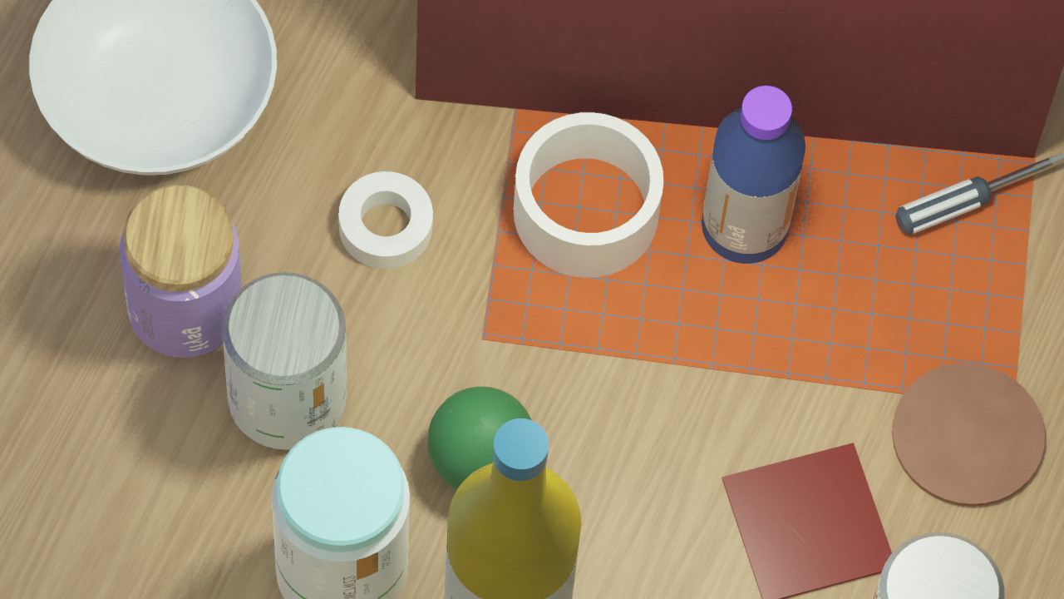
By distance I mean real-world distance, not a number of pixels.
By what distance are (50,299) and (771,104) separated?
0.475 m

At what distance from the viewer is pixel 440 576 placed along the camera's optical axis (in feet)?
8.477

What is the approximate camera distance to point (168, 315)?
101.41 inches

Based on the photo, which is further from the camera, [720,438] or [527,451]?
[720,438]

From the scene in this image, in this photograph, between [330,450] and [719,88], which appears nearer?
[330,450]

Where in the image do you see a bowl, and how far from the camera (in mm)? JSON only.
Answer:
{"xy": [152, 78], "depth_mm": 2714}

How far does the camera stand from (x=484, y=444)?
255.3 centimetres

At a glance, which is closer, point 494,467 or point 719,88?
point 494,467

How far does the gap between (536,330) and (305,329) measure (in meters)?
0.186

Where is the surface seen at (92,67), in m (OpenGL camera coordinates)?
(-0.282, 0.149, -2.714)

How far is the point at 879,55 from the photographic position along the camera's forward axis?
2610mm

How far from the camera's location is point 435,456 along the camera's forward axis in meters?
2.571

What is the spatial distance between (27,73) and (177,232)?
0.738 ft

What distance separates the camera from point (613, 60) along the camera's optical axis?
2.646 m

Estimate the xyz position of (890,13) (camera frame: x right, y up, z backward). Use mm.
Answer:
(218, 173, -2560)

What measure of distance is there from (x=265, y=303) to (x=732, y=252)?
317 millimetres

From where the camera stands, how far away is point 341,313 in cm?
253.7

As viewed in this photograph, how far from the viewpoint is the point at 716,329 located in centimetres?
265.9
